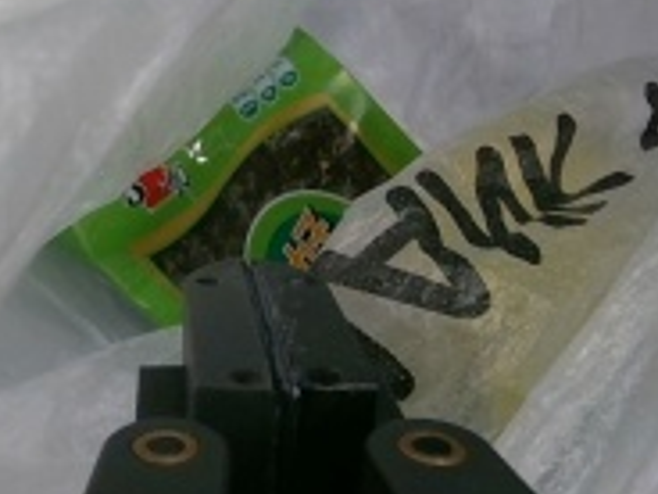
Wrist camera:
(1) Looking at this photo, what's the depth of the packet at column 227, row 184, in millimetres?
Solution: I'd estimate 205 mm.
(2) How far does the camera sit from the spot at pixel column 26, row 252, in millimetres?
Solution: About 187 mm from the camera.
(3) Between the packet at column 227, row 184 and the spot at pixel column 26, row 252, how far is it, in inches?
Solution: Around 2.2 in.
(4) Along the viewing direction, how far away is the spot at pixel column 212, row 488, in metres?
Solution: It's roughly 0.066 m from the lens.
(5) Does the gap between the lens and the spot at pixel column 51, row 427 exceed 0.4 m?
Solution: Nope.
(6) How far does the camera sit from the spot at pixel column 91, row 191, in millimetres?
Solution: It's 200 mm away.
